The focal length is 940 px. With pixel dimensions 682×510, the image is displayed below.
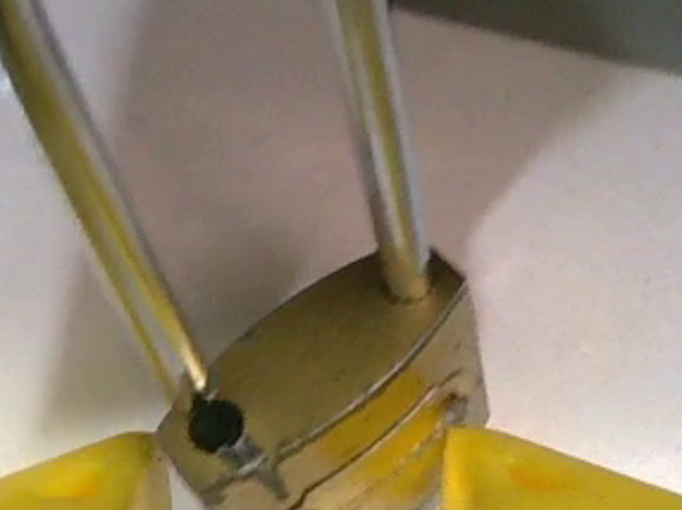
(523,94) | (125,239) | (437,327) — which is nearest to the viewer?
(125,239)

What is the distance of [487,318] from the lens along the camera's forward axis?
0.390 ft

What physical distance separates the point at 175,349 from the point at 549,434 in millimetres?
57

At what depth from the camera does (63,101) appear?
0.207ft

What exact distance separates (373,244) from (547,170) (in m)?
0.03

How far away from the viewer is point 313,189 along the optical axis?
0.358 feet

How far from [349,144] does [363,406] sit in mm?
33

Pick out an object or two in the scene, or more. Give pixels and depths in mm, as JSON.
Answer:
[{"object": "padlock", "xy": [346, 384], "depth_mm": 93}]

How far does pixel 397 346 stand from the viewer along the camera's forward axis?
96mm

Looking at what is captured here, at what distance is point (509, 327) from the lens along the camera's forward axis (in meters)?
0.12

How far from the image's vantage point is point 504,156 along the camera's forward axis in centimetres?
11.9

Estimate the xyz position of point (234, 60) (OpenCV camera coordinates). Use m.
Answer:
(-0.012, -0.022, 0.104)

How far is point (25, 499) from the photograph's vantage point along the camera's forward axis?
7.8cm

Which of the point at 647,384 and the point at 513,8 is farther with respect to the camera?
the point at 647,384

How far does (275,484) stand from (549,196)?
0.05 m

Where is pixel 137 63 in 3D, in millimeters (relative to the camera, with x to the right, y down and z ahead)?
(-22, -21, 100)

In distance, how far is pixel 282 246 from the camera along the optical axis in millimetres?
108
